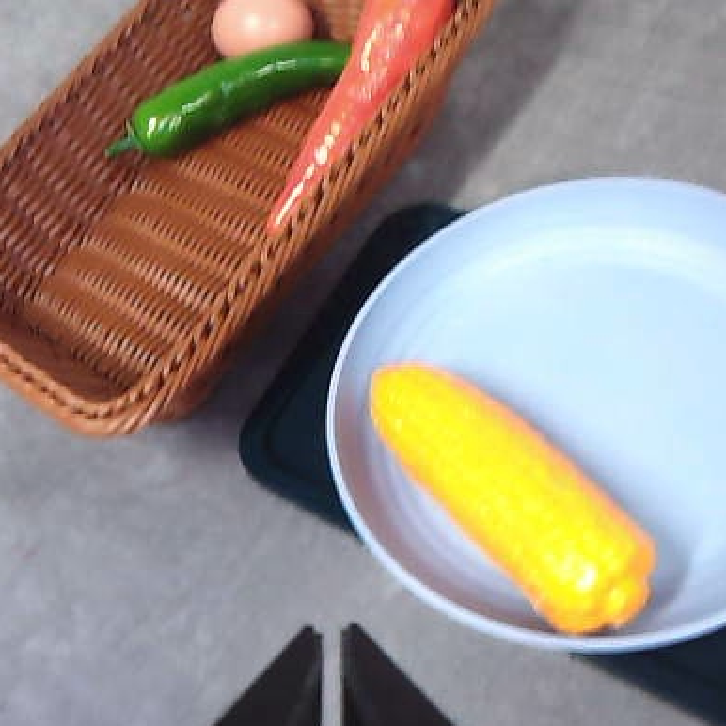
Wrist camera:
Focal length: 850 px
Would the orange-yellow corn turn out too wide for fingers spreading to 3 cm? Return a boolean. true
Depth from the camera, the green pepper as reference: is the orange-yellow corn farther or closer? closer
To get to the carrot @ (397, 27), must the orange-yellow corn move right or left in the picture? left
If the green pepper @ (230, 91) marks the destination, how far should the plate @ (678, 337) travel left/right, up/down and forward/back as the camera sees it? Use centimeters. left: 19.4 cm, up: 14.8 cm and forward: 11.6 cm
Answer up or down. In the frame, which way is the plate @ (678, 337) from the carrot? down
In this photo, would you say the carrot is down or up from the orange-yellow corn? up
